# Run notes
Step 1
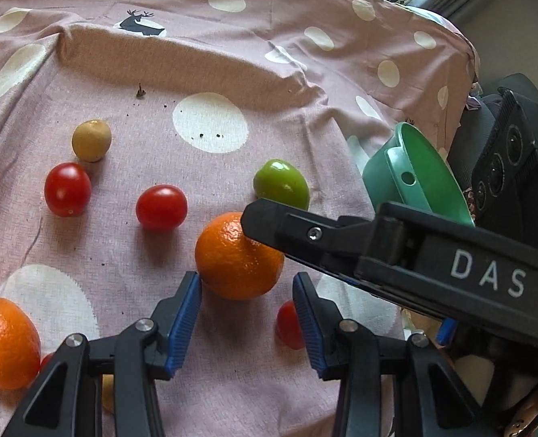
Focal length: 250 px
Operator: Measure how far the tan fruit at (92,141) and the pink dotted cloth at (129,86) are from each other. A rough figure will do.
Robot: 0.08 m
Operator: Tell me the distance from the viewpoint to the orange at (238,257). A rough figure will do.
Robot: 0.11 m
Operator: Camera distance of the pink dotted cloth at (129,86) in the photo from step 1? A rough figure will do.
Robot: 0.16 m
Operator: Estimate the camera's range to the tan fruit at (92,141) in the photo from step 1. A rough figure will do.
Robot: 0.11 m
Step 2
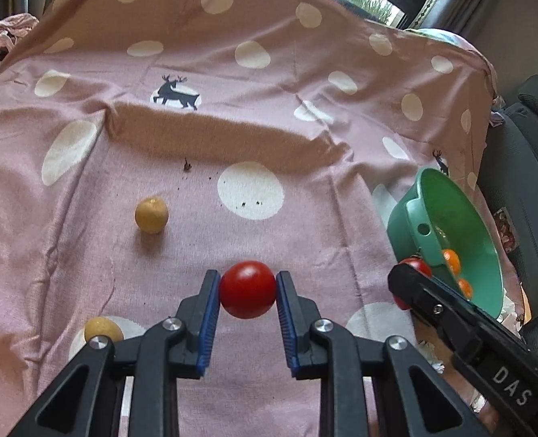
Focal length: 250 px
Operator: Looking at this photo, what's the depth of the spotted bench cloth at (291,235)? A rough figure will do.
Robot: 0.23 m
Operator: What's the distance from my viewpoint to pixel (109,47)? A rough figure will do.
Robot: 0.30 m
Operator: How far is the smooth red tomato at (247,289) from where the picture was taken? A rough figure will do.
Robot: 0.11 m
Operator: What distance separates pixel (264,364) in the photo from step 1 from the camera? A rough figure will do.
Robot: 0.13 m
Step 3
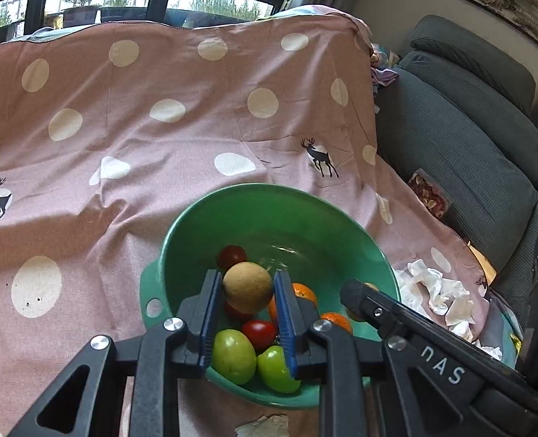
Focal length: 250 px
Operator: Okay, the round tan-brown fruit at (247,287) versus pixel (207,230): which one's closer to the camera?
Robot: The round tan-brown fruit at (247,287)
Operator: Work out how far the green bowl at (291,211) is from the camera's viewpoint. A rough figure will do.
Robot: 0.27 m
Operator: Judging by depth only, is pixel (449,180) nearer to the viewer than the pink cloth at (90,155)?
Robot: No
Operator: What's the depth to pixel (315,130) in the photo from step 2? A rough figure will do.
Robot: 0.28 m
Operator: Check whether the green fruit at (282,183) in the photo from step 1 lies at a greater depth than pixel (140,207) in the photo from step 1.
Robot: Yes
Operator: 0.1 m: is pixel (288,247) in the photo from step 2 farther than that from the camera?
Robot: Yes
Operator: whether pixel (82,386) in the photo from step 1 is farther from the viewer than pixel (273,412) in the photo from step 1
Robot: No
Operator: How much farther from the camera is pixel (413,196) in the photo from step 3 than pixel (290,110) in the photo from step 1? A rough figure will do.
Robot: 0.30 m
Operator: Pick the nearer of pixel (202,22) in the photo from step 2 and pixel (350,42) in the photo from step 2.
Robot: Pixel (202,22) in the photo from step 2
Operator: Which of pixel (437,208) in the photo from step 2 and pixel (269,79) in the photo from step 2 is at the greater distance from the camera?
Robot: Pixel (269,79) in the photo from step 2
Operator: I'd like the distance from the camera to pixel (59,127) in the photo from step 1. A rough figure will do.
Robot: 0.12 m
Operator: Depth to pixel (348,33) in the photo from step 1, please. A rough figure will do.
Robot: 0.42 m
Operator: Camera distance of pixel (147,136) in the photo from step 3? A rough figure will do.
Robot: 0.37 m
